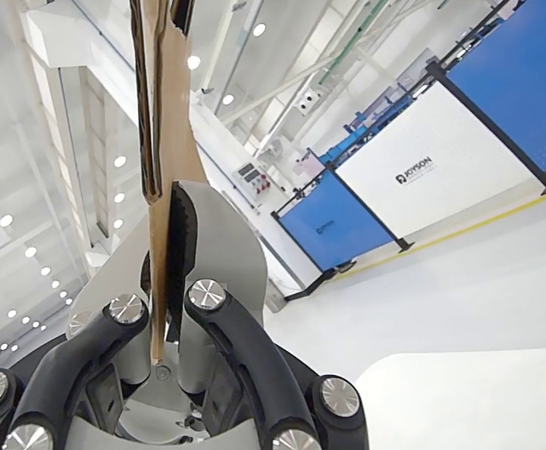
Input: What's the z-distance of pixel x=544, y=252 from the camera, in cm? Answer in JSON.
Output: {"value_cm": 221}
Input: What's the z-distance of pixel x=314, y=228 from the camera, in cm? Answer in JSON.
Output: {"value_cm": 474}
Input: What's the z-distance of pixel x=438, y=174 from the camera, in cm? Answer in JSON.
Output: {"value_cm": 342}
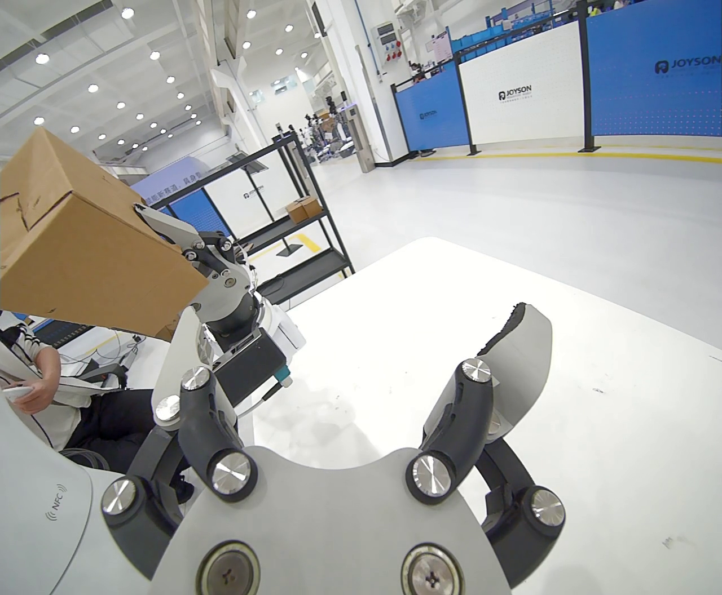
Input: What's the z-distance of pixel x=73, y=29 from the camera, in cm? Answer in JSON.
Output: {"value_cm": 288}
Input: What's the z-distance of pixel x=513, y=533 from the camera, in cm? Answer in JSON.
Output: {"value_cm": 6}
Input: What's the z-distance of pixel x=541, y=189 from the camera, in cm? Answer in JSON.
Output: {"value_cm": 210}
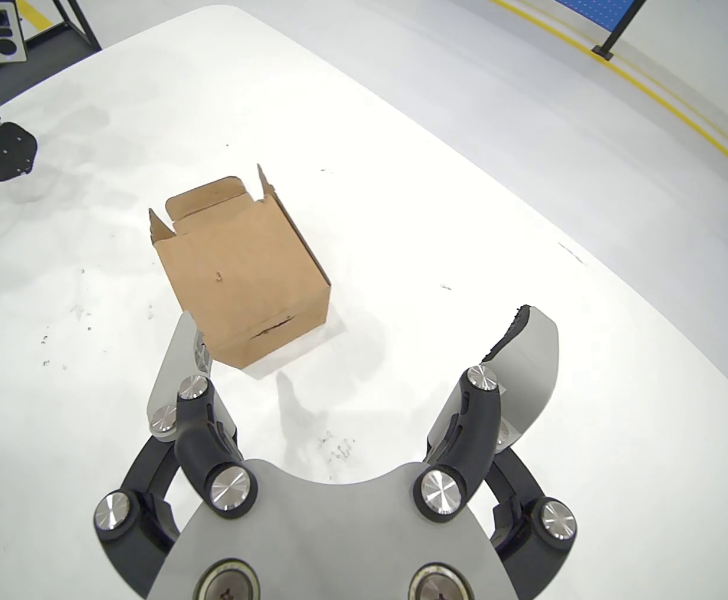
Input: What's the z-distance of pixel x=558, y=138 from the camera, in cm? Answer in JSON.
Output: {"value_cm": 144}
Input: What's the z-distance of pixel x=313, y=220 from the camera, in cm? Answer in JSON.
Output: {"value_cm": 28}
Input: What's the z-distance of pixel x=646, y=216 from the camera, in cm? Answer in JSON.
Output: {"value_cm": 134}
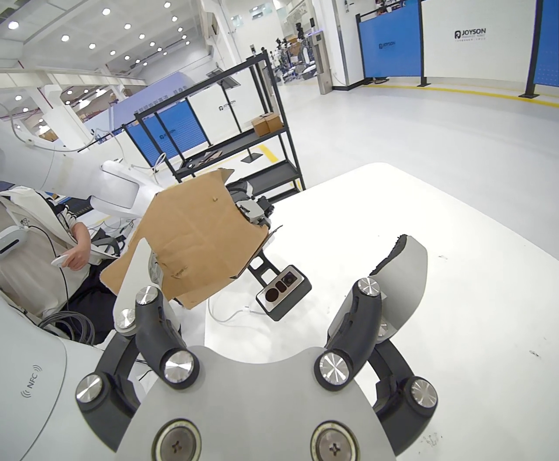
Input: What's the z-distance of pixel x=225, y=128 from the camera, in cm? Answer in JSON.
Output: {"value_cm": 409}
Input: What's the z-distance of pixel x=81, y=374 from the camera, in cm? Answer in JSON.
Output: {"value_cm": 28}
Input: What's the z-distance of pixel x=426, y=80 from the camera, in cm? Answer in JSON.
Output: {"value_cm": 273}
